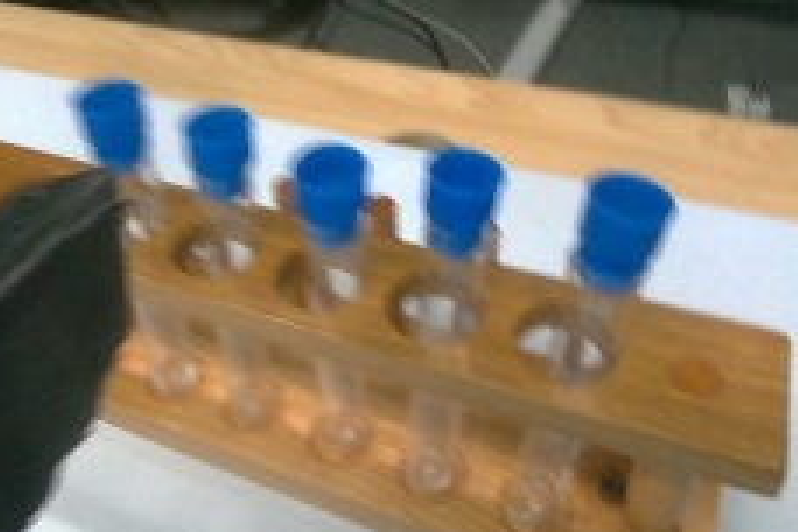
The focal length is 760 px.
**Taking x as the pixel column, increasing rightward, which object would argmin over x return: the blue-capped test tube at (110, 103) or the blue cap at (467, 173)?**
the blue-capped test tube

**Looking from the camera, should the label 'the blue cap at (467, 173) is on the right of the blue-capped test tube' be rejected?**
no

